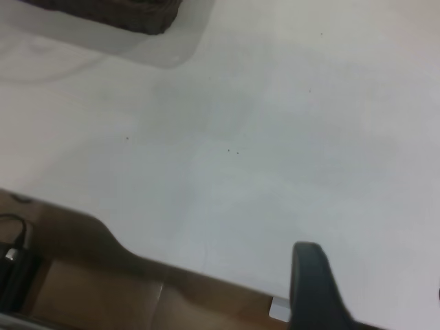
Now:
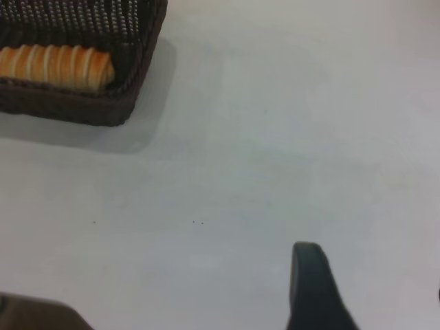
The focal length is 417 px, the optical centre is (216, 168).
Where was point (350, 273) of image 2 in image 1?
[385, 221]
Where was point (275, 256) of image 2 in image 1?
[309, 194]
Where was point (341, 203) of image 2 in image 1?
[389, 147]
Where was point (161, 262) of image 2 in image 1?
[191, 187]
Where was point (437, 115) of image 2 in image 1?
out of view
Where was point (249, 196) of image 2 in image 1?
[290, 129]
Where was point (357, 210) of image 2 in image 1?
[406, 157]
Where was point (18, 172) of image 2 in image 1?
[52, 75]
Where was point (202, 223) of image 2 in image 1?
[237, 151]
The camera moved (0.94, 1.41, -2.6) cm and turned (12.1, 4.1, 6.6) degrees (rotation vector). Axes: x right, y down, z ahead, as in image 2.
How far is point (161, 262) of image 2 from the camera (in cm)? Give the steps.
Same point in image 1: (191, 187)
Lens distortion: small
Corrected for the turn = (191, 187) rotated by (-12.1, -4.1, -6.6) degrees = (167, 282)
Disparity in y = 282 - 262 = 20 px
Pixels from centre = 282 - 168 = 114 px
Depth = (focal length · move down - pixels from centre · move ahead) / disparity = (417 · 1.41 - 114 · (-2.6)) / 20 = (587.97 - (-296.4)) / 20 = 884.37 / 20 = 44.2 cm
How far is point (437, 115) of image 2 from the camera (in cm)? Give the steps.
Same point in image 1: out of view, so can't triangulate
Depth ≈ 54.4 cm
